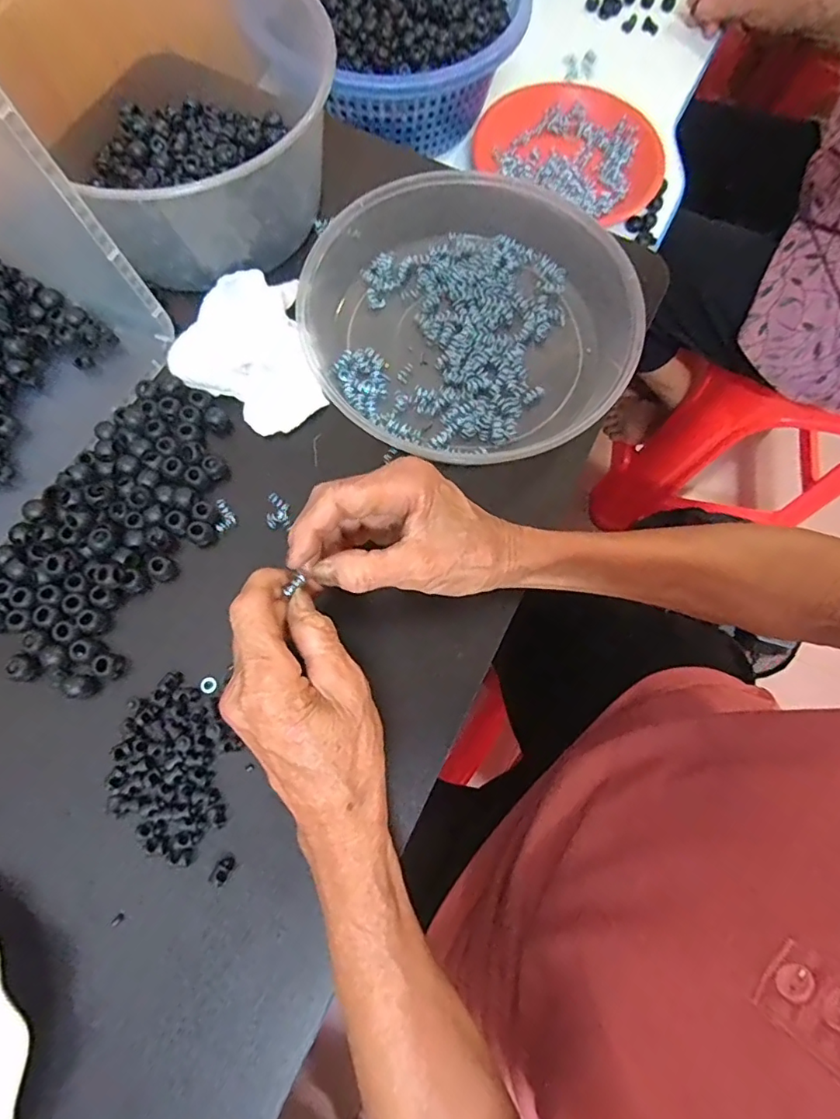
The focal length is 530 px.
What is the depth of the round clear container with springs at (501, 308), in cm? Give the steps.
Endpoints: (295, 319), (648, 319)
Real size ≈ 24.7 cm
Size in pixels = 648 - 295 = 353 px
Depth = focal length × real size / size in pixels = 530 × 24.7 / 353 = 37.1 cm
